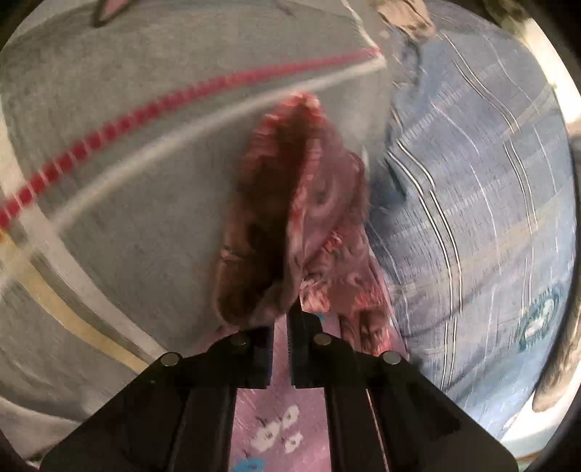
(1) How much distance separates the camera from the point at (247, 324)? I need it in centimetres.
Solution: 8.8 centimeters
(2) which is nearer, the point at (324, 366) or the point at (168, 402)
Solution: The point at (168, 402)
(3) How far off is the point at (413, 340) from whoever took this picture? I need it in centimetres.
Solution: 25.1 centimeters
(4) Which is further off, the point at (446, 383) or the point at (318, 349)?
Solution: The point at (446, 383)
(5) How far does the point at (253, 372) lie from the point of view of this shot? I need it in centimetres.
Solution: 6.8 centimeters
